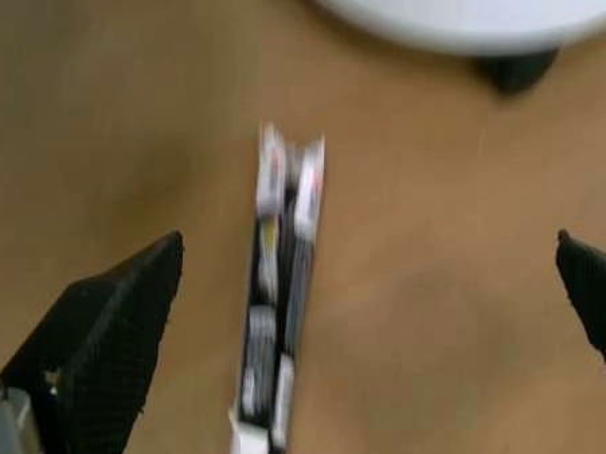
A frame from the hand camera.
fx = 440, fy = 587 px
Estimate the camera's range to the wrapper at x=276, y=317.
Options: 291mm | 550mm | 1041mm
291mm

Estimate the camera's range to the surface at x=128, y=58.
Options: 623mm | 303mm | 435mm
435mm

Estimate the camera's range to the surface at x=157, y=298.
Options: 50mm | 110mm
110mm

Estimate the camera's range to the surface at x=566, y=116.
Options: 347mm | 173mm
347mm

